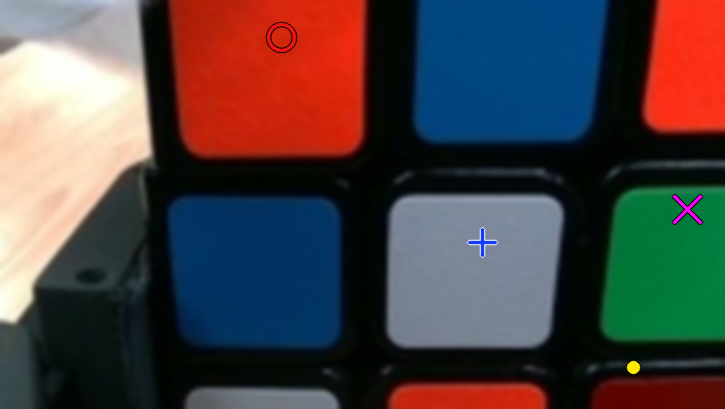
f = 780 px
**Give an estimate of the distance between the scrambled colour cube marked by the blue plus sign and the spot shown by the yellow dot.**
21 millimetres

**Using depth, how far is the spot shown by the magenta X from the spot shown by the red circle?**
41 millimetres

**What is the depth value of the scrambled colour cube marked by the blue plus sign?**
75 millimetres

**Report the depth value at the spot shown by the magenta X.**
74 millimetres

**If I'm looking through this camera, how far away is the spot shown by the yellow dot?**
80 millimetres

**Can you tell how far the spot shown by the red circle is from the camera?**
69 millimetres

